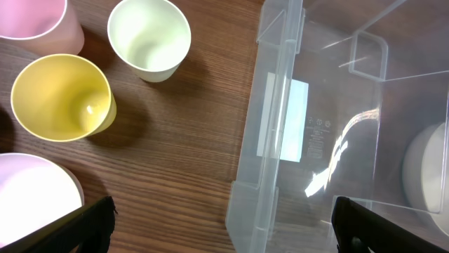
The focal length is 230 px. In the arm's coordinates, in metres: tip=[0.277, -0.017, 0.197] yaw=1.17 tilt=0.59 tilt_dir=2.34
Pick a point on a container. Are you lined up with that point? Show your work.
Container: pixel (348, 98)
Where the gripper would land: (183, 165)
Gap right in the picture ≈ 0.265 m
Gap up in the picture ≈ 0.107 m
Picture right, in the arm's axes = (cos(yaw), sin(yaw)) = (cos(1.17), sin(1.17)) = (0.390, 0.921)
Picture up, in the arm's axes = (-sin(yaw), cos(yaw)) = (-0.921, 0.390)
Move = gap right × picture right + gap up × picture up = 0.265 × (0.390, 0.921) + 0.107 × (-0.921, 0.390) = (0.005, 0.286) m
Target = tip + move = (0.277, -0.017) + (0.005, 0.286) = (0.282, 0.269) m
Length of the move = √(0.005² + 0.286²) = 0.286 m
Lined up (within 0.02 m)? 0.286 ≥ 0.02, so no
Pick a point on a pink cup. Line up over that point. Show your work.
Pink cup: pixel (39, 24)
Where the gripper would land: (183, 165)
Gap right in the picture ≈ -0.172 m
Gap up in the picture ≈ 0.166 m
Picture right, in the arm's axes = (cos(yaw), sin(yaw)) = (cos(1.17), sin(1.17)) = (0.390, 0.921)
Picture up, in the arm's axes = (-sin(yaw), cos(yaw)) = (-0.921, 0.390)
Move = gap right × picture right + gap up × picture up = -0.172 × (0.390, 0.921) + 0.166 × (-0.921, 0.390) = (-0.220, -0.094) m
Target = tip + move = (0.277, -0.017) + (-0.220, -0.094) = (0.057, -0.111) m
Length of the move = √((-0.220)² + (-0.094)²) = 0.239 m
Lined up to begin with (within 0.02 m)? 0.239 ≥ 0.02, so no
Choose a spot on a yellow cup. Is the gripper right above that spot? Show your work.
Yellow cup: pixel (63, 102)
Where the gripper would land: (183, 165)
Gap right in the picture ≈ -0.136 m
Gap up in the picture ≈ 0.073 m
Picture right, in the arm's axes = (cos(yaw), sin(yaw)) = (cos(1.17), sin(1.17)) = (0.390, 0.921)
Picture up, in the arm's axes = (-sin(yaw), cos(yaw)) = (-0.921, 0.390)
Move = gap right × picture right + gap up × picture up = -0.136 × (0.390, 0.921) + 0.073 × (-0.921, 0.390) = (-0.120, -0.097) m
Target = tip + move = (0.277, -0.017) + (-0.120, -0.097) = (0.157, -0.114) m
Length of the move = √((-0.120)² + (-0.097)²) = 0.154 m
Lined up (within 0.02 m)? 0.154 ≥ 0.02, so no
